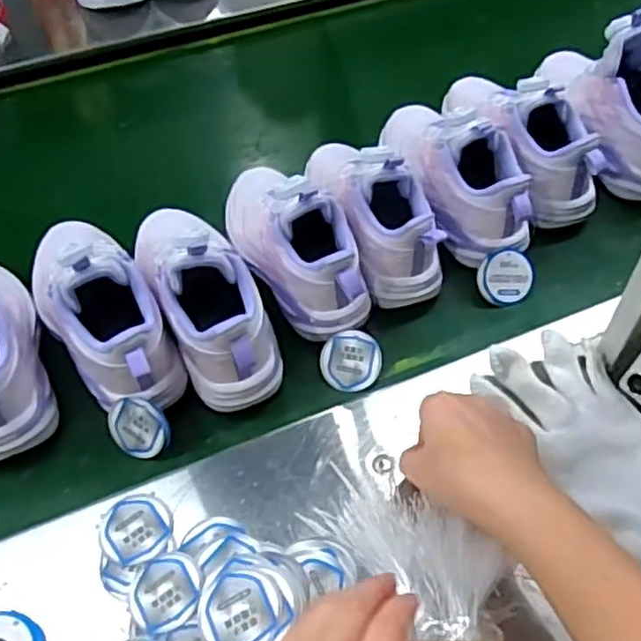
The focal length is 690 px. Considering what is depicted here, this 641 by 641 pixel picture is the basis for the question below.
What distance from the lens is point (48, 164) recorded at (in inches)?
31.60

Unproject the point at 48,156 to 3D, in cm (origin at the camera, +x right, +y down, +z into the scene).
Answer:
(-31.5, -19.0, 80.2)

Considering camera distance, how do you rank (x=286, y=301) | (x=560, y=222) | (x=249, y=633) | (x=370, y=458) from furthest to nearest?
(x=560, y=222)
(x=286, y=301)
(x=370, y=458)
(x=249, y=633)

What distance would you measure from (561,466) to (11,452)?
395 mm

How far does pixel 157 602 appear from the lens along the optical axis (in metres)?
0.43

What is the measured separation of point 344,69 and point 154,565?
0.60 meters

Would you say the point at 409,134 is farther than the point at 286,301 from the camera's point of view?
Yes

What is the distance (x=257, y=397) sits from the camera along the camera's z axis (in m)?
0.54

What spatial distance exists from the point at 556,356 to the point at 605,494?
4.14 inches

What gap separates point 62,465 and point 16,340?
103mm

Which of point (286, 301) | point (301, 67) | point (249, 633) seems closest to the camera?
point (249, 633)

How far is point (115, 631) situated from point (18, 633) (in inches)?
2.25

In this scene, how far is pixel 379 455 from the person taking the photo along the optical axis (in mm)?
492

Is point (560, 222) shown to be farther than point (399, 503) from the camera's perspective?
Yes

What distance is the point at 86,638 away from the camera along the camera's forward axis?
1.392 feet

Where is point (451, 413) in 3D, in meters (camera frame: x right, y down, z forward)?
(0.080, 0.057, 0.424)

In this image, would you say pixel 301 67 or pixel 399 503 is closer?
pixel 399 503

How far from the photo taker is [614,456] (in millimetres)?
472

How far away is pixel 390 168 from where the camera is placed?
558 millimetres

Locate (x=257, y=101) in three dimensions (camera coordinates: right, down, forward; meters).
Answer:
(-0.074, -0.260, 0.821)

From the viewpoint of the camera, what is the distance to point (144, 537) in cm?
46.3

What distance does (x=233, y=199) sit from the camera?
0.64m

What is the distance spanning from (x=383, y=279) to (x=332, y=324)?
0.195ft
